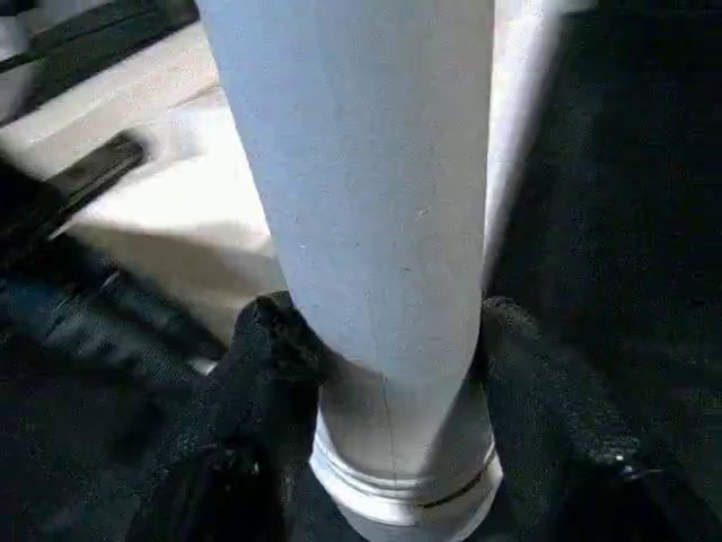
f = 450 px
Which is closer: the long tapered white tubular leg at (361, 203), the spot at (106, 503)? long tapered white tubular leg at (361, 203)
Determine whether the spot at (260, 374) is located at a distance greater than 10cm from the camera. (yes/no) No.
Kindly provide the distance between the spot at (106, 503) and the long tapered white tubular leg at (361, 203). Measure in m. 0.192
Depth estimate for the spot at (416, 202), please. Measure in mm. 64
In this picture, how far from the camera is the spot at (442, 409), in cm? 8.8
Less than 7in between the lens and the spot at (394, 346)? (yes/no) Yes.
